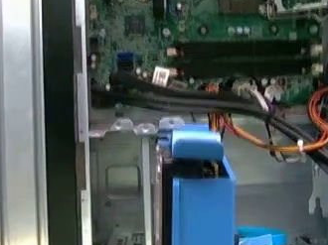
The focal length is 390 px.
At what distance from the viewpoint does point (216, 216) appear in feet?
0.392

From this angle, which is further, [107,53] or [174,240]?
[107,53]

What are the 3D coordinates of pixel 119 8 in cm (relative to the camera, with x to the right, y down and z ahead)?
(-4.6, -12.0, 40.9)

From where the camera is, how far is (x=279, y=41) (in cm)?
41.1

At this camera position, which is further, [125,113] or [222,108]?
[125,113]

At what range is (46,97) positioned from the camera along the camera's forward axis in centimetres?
25.2

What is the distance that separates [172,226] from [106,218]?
1.026ft

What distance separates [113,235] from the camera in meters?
0.418

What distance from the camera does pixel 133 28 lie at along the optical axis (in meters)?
0.407

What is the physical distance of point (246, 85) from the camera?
1.294 ft

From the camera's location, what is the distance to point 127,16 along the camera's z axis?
1.339ft

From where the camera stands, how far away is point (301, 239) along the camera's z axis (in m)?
0.424

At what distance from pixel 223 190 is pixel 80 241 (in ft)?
0.544

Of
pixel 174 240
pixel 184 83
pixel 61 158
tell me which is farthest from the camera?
pixel 184 83

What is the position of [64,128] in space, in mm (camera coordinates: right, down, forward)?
(-64, 4, 252)

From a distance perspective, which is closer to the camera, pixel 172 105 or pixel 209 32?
pixel 172 105

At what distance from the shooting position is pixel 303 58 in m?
0.410

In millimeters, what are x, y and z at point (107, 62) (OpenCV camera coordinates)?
(-58, -62, 408)

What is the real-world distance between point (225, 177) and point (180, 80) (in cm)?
28.9

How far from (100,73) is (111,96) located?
52 mm

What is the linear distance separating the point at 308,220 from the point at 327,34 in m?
0.207

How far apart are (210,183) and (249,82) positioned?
29.6 centimetres

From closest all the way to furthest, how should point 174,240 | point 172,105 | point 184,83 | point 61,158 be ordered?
1. point 174,240
2. point 61,158
3. point 172,105
4. point 184,83
